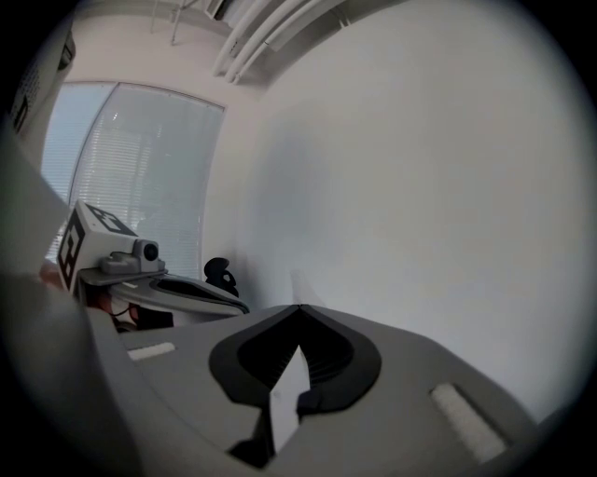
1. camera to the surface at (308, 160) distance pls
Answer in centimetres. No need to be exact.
61
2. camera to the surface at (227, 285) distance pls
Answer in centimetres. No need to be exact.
81
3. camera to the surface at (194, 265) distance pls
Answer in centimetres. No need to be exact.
102
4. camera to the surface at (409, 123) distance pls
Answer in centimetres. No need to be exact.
29
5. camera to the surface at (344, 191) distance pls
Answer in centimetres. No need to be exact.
47
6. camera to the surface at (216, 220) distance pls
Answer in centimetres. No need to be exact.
111
